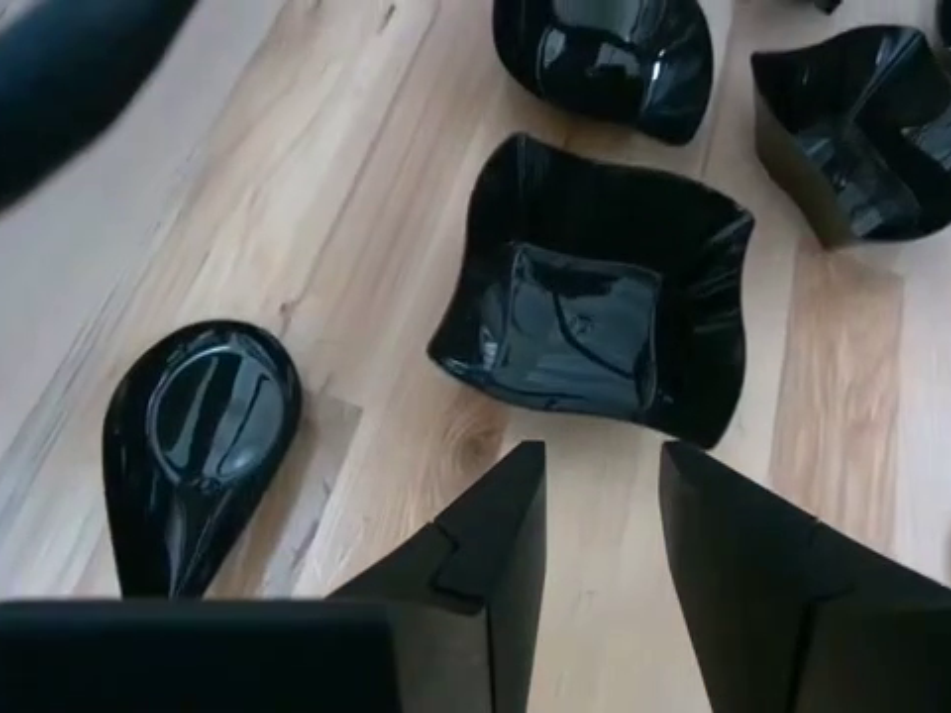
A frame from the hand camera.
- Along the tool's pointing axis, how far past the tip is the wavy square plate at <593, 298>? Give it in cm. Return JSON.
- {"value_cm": 12.2}
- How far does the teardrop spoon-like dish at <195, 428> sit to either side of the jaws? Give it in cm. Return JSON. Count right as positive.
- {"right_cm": -10.8}
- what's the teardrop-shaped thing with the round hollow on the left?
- It looks like a glossy black spoon-shaped dish or spoon rest.
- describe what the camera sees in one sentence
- Several glossy black dishes of different shapes sit on a light wood surface, with dark gripper fingers reaching in from the bottom.
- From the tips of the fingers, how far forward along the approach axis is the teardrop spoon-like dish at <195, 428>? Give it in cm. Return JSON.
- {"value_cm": 6.3}
